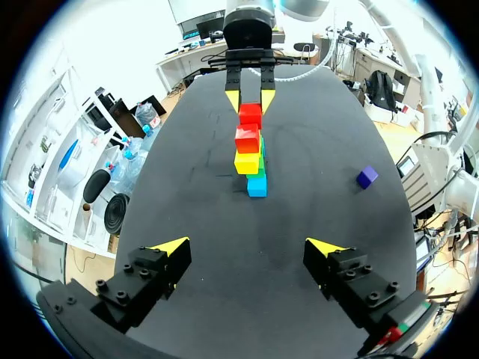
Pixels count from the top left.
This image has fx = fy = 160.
Question: With only leftward moves allowed in the camera's view, which of the red cube at (247,138) or the small purple cube at (368,175) should be moved to close the gap between them?
A. the small purple cube B. the red cube
Answer: A. the small purple cube

Question: If the two vertical halves of the frame changed places, would the small purple cube at (368,175) be found to the right of the centre line?
A. no B. yes
Answer: A. no

